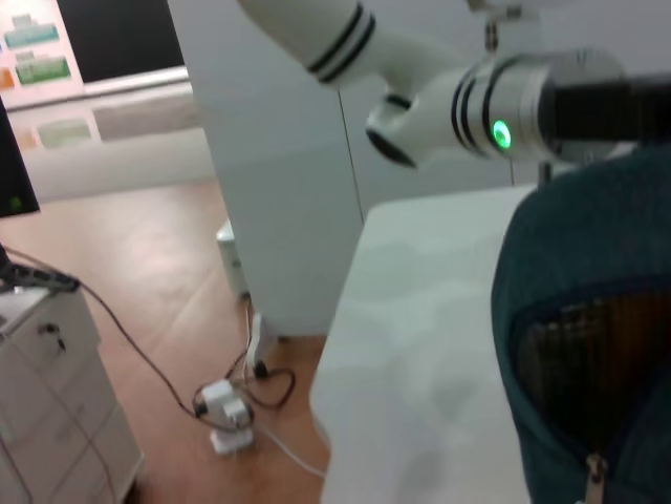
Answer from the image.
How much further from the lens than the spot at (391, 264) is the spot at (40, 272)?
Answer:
Approximately 0.67 metres
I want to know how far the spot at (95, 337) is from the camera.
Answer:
Approximately 1.38 metres
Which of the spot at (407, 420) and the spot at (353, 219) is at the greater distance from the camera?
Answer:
The spot at (353, 219)
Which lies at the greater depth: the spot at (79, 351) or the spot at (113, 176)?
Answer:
The spot at (113, 176)
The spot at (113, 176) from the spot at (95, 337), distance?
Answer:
Approximately 2.98 metres
